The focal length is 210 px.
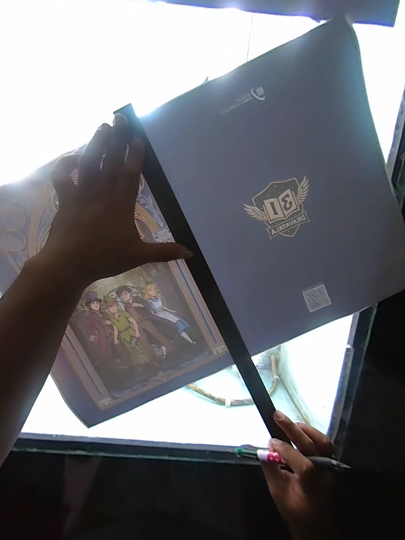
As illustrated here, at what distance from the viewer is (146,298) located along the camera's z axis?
0.266 metres

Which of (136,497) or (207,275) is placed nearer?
(207,275)

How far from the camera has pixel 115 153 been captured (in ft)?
0.748

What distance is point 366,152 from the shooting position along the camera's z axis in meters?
0.258

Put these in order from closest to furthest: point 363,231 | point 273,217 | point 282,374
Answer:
point 273,217
point 363,231
point 282,374

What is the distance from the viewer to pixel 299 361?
0.425 m

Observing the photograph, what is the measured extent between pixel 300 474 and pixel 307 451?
29mm

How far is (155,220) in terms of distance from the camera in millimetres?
252

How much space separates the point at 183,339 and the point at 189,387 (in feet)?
0.655

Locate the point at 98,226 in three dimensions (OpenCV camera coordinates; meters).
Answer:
(-0.106, -0.044, 0.216)

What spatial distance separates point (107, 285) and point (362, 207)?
1.135 feet

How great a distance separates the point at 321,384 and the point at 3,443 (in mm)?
432

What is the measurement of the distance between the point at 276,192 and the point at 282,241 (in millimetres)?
149

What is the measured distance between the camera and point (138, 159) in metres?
0.232

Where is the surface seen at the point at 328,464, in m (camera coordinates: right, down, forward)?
(0.146, 0.225, 0.246)

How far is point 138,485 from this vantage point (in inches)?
16.29

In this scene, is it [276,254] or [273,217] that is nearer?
[273,217]

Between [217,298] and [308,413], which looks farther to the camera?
[308,413]

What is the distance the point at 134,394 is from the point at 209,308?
15.5 centimetres

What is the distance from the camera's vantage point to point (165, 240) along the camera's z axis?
25.6 centimetres

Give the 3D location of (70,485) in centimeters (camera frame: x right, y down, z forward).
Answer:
(-23.8, 38.8, 38.3)

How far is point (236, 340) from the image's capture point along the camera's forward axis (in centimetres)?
27.8

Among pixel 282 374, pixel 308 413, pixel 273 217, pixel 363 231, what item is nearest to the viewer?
pixel 273 217
